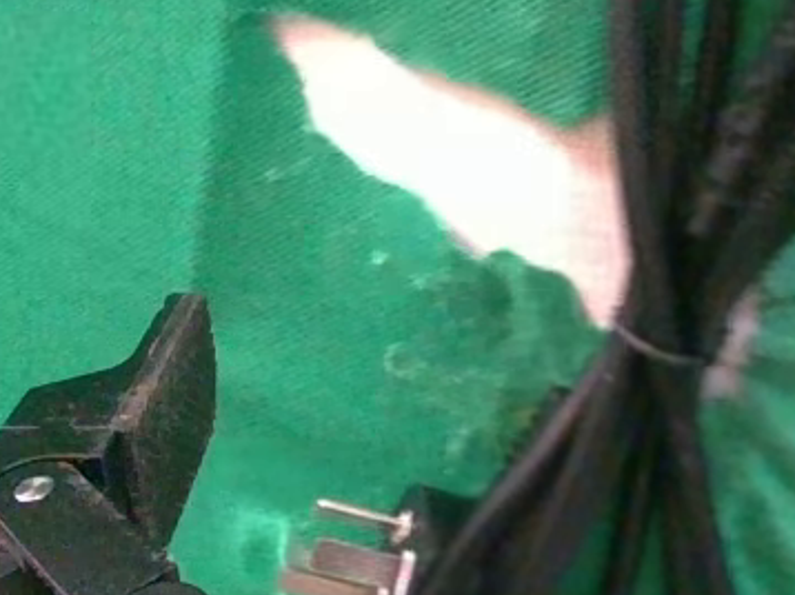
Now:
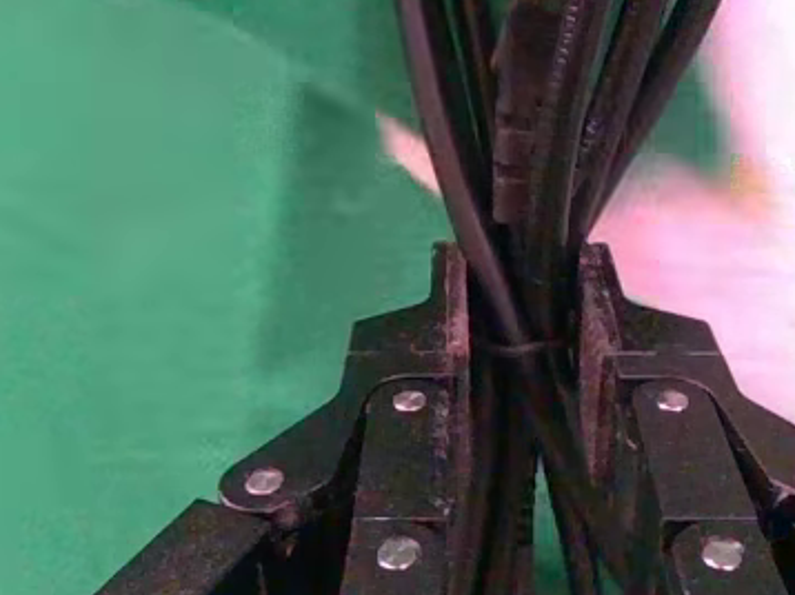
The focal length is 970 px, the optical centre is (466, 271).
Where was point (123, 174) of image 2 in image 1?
[57, 135]
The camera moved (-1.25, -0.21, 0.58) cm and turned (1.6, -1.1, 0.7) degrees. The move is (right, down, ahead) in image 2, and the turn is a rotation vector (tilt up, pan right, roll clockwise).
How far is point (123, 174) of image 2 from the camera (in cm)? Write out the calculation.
Match in image 1: (57, 135)
Lens distortion: small
Corrected for the turn = (57, 135) rotated by (-1.6, 1.1, -0.7) degrees = (79, 168)
Disparity in x = 79 - 123 = -44 px
Pixels from centre = 79 - 466 = -387 px
Depth = (focal length · move right - pixels from centre · move ahead) / disparity = (970 · (-1.25) - (-387) · 0.58) / (-44) = (-1212.5 - (-224.46)) / (-44) = -988.04 / (-44) = 22.5 cm
